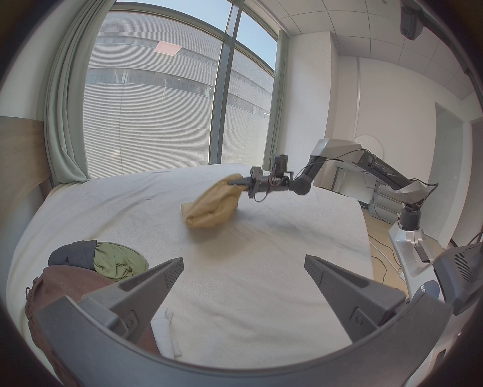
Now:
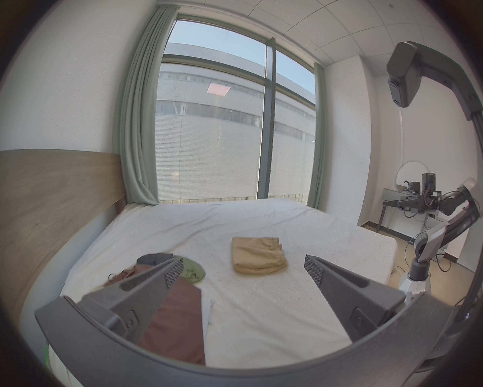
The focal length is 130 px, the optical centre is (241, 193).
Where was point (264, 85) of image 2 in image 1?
[223, 41]
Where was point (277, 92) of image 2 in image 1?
[236, 51]
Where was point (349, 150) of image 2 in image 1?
[305, 118]
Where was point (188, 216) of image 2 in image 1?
[123, 188]
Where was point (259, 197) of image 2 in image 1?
[211, 164]
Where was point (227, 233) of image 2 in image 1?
[175, 201]
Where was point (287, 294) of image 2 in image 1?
[277, 271]
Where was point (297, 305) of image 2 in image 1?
[296, 282]
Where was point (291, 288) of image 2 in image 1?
[279, 260]
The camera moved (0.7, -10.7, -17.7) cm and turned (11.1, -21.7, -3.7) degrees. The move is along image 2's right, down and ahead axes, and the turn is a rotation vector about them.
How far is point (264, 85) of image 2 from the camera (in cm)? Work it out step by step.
Same point in image 1: (223, 41)
Lens distortion: too large to triangulate
Depth ≈ 150.4 cm
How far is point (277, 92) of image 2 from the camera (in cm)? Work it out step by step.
Same point in image 1: (236, 51)
Lens distortion: too large to triangulate
Depth ≈ 158.8 cm
